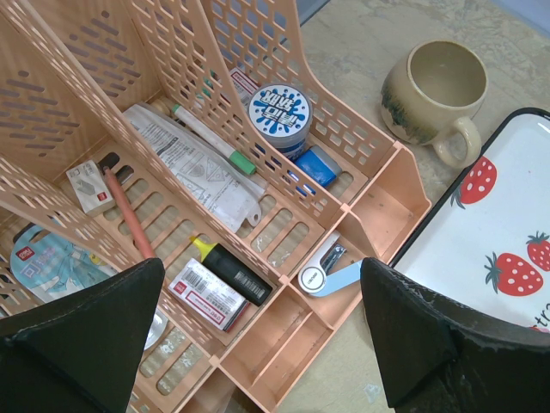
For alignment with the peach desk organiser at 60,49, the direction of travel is left.
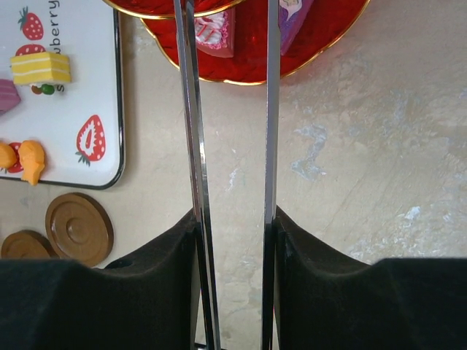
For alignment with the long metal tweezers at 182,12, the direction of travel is left.
